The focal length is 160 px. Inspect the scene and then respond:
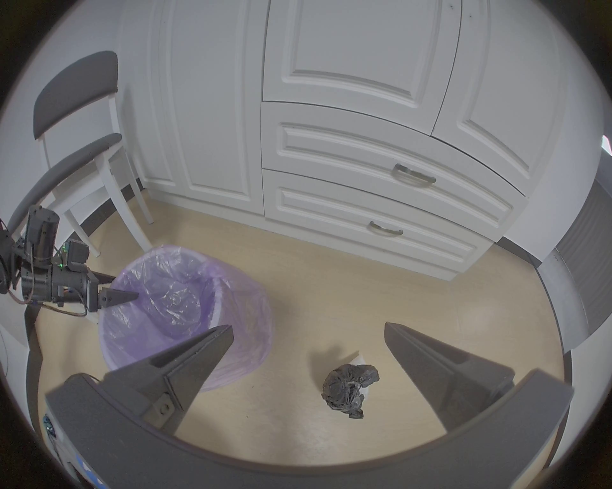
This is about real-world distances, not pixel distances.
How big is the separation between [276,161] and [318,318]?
0.45 metres

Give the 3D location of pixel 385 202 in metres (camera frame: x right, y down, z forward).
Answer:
(0.216, -0.115, 0.415)

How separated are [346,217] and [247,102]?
0.42 m

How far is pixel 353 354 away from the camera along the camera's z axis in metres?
0.37

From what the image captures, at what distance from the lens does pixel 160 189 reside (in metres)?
0.64

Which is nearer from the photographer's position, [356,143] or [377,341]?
[356,143]

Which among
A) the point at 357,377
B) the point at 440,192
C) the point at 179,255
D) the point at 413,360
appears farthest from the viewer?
the point at 440,192

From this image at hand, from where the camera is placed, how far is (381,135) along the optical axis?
11.94 inches

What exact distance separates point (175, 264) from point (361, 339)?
0.47 m

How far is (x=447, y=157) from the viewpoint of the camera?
0.918 ft

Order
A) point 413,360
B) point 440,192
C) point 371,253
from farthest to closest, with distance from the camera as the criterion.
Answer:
point 371,253
point 440,192
point 413,360

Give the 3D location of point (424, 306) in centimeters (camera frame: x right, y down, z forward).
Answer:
(41.3, 21.4, 48.1)

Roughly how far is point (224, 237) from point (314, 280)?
1.246 feet

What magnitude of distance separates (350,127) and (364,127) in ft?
0.10

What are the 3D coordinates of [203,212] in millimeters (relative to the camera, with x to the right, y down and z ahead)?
(-473, -149, 678)

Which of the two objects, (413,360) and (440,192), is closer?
(413,360)

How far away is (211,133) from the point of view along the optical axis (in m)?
0.40

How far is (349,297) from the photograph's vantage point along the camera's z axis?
48.8cm

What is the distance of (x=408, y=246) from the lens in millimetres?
492

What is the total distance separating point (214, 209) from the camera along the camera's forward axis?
0.64 meters

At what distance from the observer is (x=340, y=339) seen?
0.40 metres

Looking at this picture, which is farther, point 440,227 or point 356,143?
point 440,227

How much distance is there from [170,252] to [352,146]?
1.417 ft
